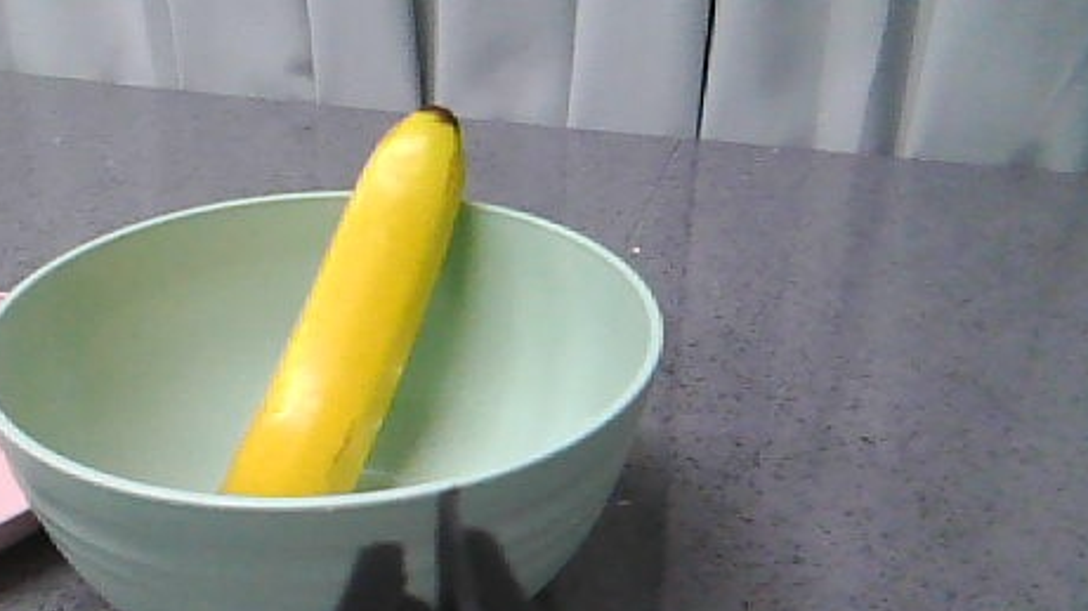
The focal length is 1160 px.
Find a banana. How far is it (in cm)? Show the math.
Position in the image: (312, 432)
Edges: (311, 290), (417, 336)
Size in the image = sqrt((417 - 311)^2 + (336 - 290)^2) = 116 px
Real size ≈ 3.9 cm
Depth = focal length * real size / size in the image = 1160 * 3.9 / 116 = 39.0 cm
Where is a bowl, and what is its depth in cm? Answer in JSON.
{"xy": [128, 359], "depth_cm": 40.6}
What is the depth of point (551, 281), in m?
0.404
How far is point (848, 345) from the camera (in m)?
0.532
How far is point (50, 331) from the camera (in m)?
0.374
